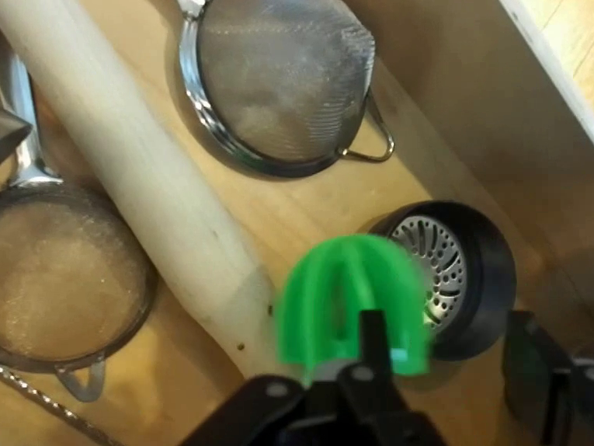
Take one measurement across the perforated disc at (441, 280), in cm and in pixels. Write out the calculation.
Real size ≈ 5.9 cm
Edge pixels: (415, 216), (456, 315)
Size in pixels = √((456 - 415)² + (315 - 216)²) = 107 px
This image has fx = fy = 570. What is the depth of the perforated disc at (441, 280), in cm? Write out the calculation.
Depth = focal length × real size / size in pixels = 570 × 5.9 / 107 = 31.4 cm
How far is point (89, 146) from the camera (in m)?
0.21
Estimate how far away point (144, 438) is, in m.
0.24
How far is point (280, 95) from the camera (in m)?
0.25
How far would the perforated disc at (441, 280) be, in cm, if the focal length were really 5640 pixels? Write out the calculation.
Depth = focal length × real size / size in pixels = 5640 × 5.9 / 107 = 311.0 cm
